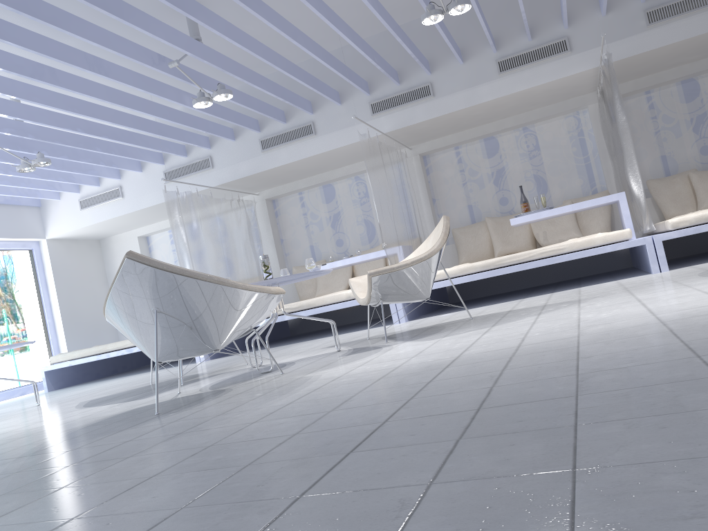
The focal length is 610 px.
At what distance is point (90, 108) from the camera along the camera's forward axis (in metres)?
5.65

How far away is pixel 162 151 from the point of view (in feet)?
23.5

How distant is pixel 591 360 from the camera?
1.79 m

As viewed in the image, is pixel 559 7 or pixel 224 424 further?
pixel 559 7

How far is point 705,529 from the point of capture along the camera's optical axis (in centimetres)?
67

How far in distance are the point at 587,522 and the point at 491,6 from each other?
250 inches

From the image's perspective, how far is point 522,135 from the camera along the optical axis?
7340 mm

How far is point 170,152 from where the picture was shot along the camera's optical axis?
7267 mm

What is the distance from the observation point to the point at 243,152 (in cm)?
731

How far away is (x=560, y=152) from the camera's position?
23.6 ft

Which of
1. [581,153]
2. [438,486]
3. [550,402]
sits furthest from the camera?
[581,153]

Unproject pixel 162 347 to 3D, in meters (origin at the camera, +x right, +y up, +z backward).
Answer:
(-0.95, -0.41, -3.05)

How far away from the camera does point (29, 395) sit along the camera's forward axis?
746cm

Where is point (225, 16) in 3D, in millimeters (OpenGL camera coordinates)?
(-1176, 2274, -5594)

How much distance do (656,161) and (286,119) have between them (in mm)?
4199

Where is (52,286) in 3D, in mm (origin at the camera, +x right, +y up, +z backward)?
(-4123, -289, -8397)

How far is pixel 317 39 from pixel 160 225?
3.91 meters

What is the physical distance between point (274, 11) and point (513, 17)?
8.96ft

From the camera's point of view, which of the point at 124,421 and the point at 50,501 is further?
the point at 124,421

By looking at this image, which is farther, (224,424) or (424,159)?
(424,159)

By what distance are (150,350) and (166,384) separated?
1446mm

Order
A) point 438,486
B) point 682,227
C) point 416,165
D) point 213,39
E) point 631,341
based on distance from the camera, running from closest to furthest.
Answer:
point 438,486 < point 631,341 < point 682,227 < point 213,39 < point 416,165

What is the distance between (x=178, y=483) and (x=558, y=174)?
6648 mm
